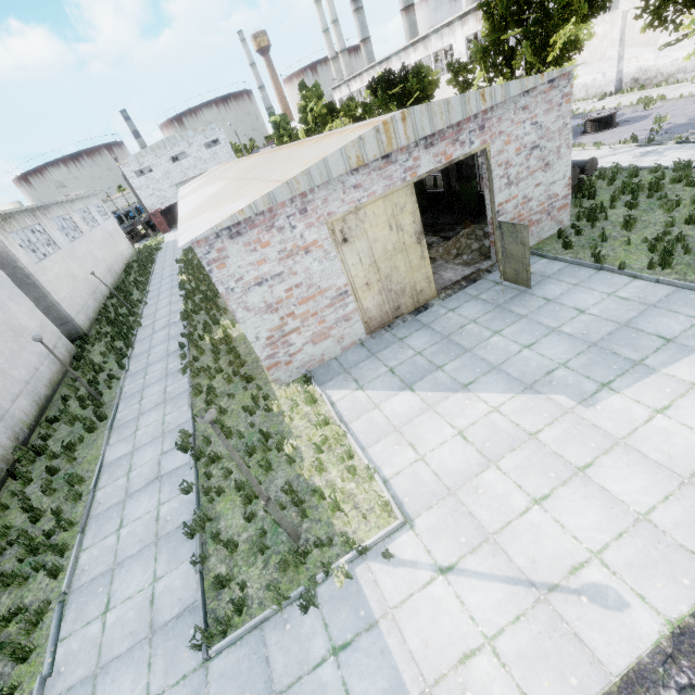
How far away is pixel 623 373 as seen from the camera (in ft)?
24.3

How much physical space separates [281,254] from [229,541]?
6903mm

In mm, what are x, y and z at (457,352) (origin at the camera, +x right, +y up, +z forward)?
(3070, -136, 9680)

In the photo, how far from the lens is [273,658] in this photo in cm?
542

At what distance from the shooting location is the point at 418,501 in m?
6.66

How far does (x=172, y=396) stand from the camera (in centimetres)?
1298

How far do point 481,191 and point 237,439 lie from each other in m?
15.2

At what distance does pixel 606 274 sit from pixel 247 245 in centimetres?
1033

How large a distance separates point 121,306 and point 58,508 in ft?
64.9

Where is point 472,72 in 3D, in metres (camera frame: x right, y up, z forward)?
(5.98, 13.12, 16.56)

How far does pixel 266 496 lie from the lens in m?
6.17

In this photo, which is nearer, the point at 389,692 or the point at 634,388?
the point at 389,692

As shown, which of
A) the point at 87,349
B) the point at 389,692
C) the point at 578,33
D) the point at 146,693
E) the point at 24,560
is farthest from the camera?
the point at 87,349

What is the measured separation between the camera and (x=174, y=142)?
60.1m

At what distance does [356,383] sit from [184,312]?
42.5 ft

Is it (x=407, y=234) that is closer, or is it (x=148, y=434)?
(x=407, y=234)

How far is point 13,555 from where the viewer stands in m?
9.10

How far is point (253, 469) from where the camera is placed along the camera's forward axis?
871cm

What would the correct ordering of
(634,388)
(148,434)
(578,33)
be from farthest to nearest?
(578,33)
(148,434)
(634,388)

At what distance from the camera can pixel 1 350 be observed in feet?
49.7

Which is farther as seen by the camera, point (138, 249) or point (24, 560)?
point (138, 249)

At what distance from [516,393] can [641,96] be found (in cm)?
3127

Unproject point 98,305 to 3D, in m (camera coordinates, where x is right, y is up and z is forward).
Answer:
(-19.54, 3.28, 27.25)
